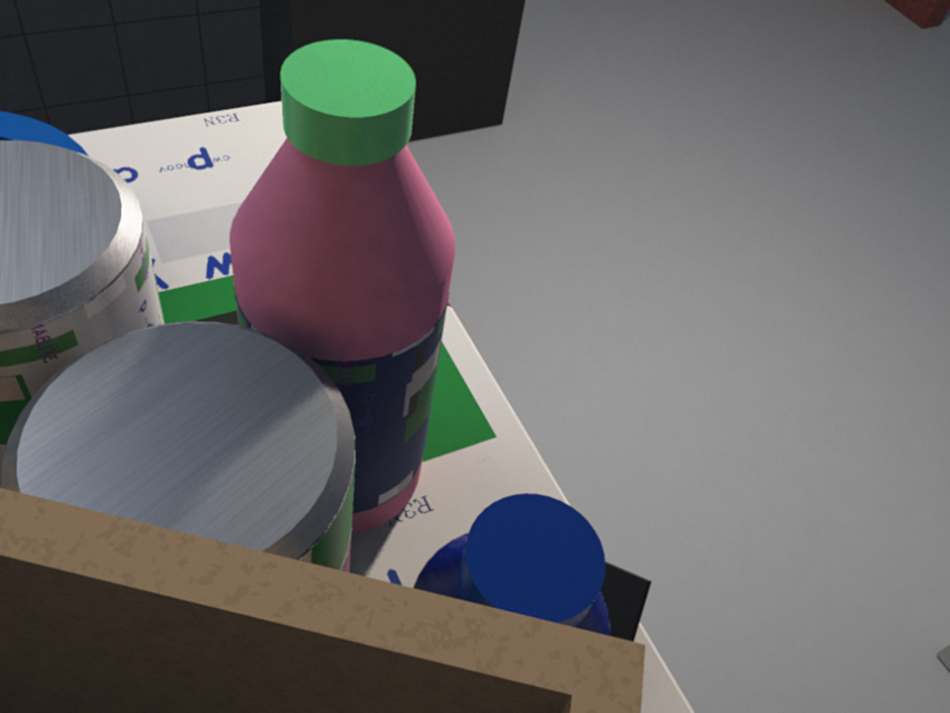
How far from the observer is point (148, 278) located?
8.90 inches

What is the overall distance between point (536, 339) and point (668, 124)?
0.66 metres

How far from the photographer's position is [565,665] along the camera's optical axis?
0.354 ft

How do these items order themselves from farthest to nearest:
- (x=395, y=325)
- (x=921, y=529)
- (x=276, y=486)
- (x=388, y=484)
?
(x=921, y=529) > (x=388, y=484) > (x=395, y=325) > (x=276, y=486)

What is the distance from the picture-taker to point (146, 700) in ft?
0.46

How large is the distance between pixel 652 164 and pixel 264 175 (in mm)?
1507

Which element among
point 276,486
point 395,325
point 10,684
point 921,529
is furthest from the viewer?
point 921,529

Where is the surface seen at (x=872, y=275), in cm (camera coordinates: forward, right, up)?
(152.3, 68.8, 14.0)

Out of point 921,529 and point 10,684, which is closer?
point 10,684

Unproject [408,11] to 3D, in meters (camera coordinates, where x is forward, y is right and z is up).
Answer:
(1.381, -0.105, 0.542)

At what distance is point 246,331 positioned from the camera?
211mm

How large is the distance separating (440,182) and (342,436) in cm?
136.9

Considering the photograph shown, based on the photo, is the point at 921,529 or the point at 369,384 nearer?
the point at 369,384

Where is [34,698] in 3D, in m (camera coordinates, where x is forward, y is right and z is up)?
(0.154, -0.077, -0.060)

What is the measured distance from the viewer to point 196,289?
1.190ft

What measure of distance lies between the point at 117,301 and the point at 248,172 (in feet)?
0.71

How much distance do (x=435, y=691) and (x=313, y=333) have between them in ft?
0.40

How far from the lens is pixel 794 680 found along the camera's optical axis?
40.84 inches

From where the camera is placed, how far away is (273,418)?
7.73 inches

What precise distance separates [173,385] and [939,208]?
1.78m

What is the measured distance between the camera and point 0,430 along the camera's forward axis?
0.22 metres

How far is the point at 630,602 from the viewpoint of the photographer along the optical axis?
27.4cm
